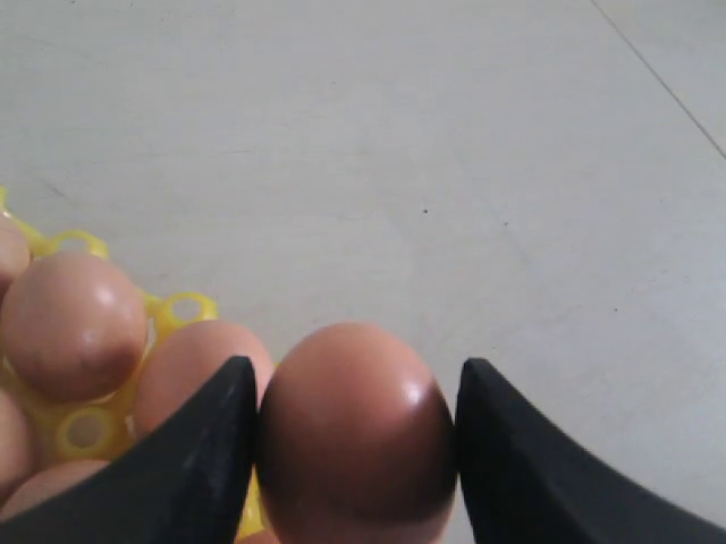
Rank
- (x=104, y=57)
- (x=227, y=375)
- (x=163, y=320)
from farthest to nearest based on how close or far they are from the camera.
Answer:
1. (x=104, y=57)
2. (x=163, y=320)
3. (x=227, y=375)

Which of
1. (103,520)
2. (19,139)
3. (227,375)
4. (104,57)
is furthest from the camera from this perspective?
(104,57)

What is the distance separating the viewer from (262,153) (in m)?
0.299

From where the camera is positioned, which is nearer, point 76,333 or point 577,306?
point 76,333

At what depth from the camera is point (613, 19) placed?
0.446 meters

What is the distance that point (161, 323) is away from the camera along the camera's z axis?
19.3 centimetres

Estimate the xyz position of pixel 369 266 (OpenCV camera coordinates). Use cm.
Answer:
(0.4, 0.8, 27.2)

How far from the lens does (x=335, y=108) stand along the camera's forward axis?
330 mm

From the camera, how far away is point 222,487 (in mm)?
93

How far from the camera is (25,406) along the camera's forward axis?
16.6 centimetres

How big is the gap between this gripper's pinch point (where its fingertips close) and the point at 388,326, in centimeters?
13.6

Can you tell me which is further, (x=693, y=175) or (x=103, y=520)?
(x=693, y=175)

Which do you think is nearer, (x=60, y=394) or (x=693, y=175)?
(x=60, y=394)

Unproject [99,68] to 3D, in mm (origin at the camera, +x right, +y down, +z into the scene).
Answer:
(-144, -100, 311)

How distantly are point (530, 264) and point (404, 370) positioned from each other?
0.199m

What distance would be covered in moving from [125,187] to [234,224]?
55mm

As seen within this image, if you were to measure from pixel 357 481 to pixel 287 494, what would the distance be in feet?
0.046

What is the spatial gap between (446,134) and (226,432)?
0.895ft

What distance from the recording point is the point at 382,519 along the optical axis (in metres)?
0.101

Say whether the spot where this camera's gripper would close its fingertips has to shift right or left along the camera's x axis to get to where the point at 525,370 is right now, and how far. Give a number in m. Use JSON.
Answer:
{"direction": "right", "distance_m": 0.076}

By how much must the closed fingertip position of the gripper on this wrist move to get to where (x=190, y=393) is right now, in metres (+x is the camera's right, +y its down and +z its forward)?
(-0.047, 0.008, 0.034)

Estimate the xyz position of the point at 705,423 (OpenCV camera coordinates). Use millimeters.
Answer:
(158, 80, 260)

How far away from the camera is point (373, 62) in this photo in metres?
0.360

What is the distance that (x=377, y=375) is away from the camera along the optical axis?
0.356 ft

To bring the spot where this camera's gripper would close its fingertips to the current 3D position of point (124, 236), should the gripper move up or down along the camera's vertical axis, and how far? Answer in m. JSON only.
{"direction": "up", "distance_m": 0.038}

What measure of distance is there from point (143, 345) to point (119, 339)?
1.2 cm

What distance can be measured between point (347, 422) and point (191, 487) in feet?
0.114
